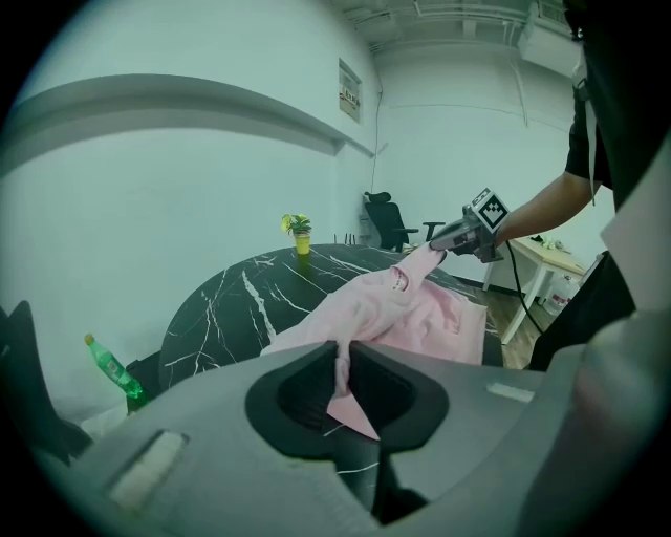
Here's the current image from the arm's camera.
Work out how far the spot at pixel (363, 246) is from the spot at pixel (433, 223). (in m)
1.20 metres.
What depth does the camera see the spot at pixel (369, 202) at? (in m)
1.61 metres.
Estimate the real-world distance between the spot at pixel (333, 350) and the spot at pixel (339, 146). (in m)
1.61 metres.
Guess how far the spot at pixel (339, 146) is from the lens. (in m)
1.24 metres.
